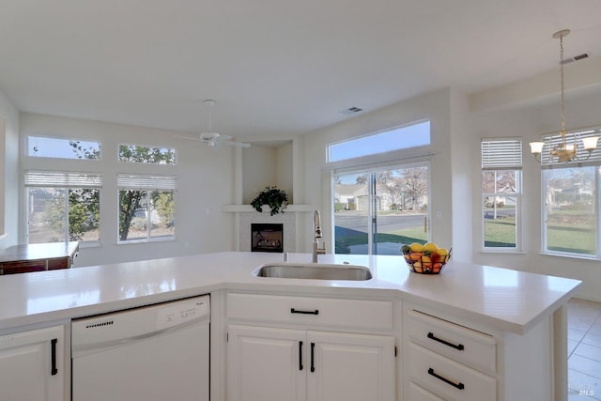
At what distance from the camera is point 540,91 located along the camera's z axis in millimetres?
3578

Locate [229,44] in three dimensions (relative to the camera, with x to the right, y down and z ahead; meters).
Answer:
(-0.69, -1.51, 2.81)

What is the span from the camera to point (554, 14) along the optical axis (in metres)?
2.40

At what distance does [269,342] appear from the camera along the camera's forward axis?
1.53m

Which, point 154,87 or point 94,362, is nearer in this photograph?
point 94,362

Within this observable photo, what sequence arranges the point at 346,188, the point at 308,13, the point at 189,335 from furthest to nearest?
the point at 346,188 > the point at 308,13 > the point at 189,335

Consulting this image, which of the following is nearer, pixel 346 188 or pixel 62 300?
pixel 62 300

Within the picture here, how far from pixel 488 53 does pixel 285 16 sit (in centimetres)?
217

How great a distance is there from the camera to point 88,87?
378 cm

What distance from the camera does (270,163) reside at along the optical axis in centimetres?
734

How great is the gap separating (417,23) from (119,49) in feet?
9.24

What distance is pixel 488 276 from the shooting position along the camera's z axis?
1.67m

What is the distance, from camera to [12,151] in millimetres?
4312

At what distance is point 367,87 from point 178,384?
3.77m

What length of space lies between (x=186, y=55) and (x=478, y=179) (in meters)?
4.27

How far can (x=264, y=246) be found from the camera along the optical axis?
21.9 ft

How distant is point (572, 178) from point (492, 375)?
452cm

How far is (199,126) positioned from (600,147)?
6325mm

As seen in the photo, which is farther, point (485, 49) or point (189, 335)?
point (485, 49)

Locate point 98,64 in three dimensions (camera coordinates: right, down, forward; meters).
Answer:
(-2.20, -1.48, 3.15)

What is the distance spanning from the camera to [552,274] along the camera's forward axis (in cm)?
417

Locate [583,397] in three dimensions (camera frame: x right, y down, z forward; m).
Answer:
(1.97, 1.37, 2.02)

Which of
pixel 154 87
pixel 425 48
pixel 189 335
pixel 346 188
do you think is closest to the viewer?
pixel 189 335
